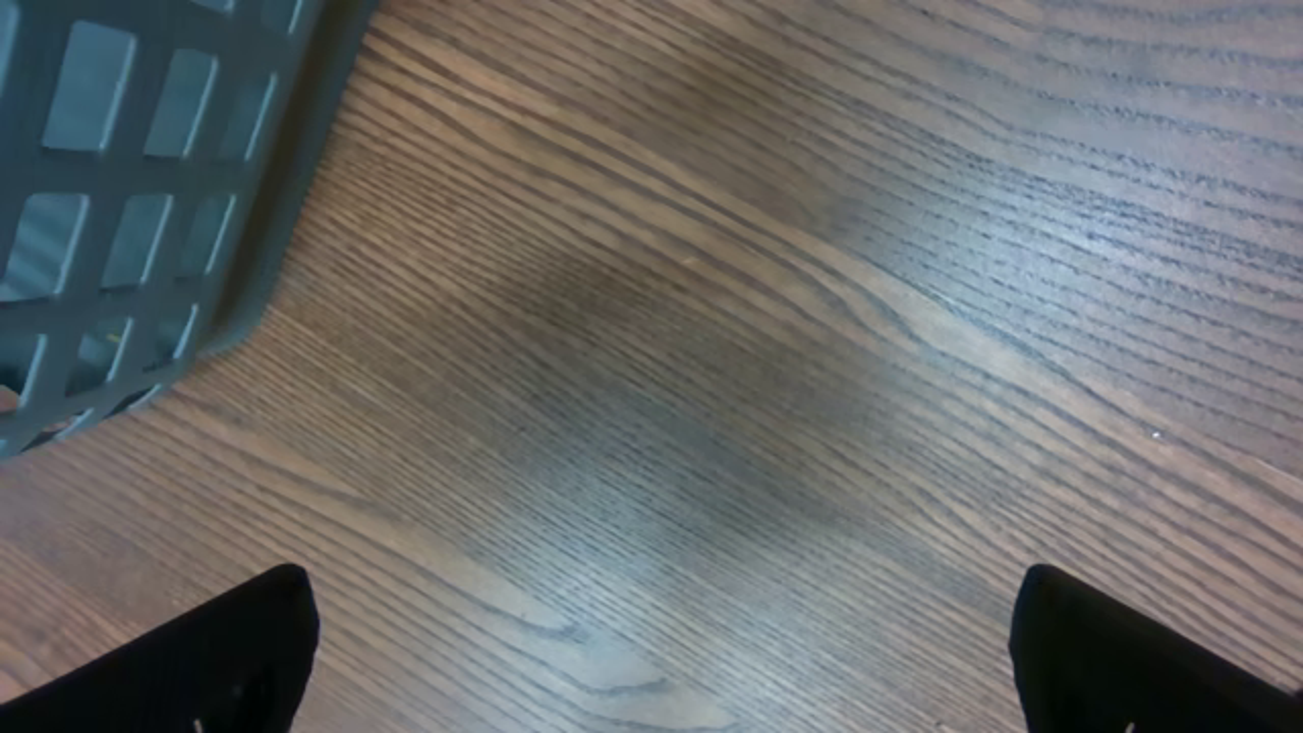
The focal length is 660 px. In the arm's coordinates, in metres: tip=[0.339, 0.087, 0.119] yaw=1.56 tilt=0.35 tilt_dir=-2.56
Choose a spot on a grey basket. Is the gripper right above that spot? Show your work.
Grey basket: pixel (188, 214)
Spot straight below the gripper: (729, 409)
Offset right in the picture ~ -0.137 m
Offset up in the picture ~ 0.060 m
Picture right, in the arm's axes = (cos(yaw), sin(yaw)) = (cos(1.56), sin(1.56)) = (0.011, 1.000)
Picture up, in the arm's axes = (-sin(yaw), cos(yaw)) = (-1.000, 0.011)
Move = offset right * picture right + offset up * picture up = -0.137 * (0.011, 1.000) + 0.060 * (-1.000, 0.011) = (-0.062, -0.136) m
Target = tip + move = (0.339, 0.087) + (-0.062, -0.136) = (0.277, -0.049) m
Distance to move = sqrt((-0.062)**2 + (-0.136)**2) = 0.149 m
Lined up (within 0.02 m)? 0.149 >= 0.02, so no
